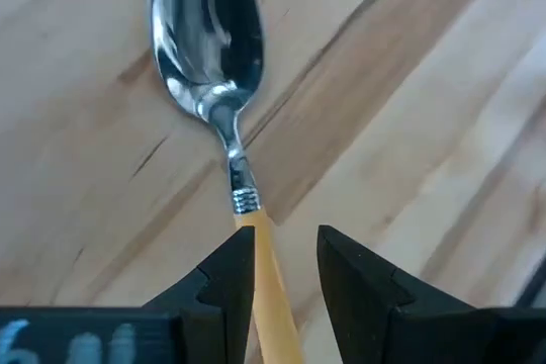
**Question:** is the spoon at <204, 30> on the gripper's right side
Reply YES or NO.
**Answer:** NO.

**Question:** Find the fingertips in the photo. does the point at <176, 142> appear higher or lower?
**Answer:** Higher.

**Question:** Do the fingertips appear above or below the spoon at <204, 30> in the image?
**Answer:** Below.

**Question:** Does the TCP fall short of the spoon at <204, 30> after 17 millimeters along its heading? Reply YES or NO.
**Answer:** YES.

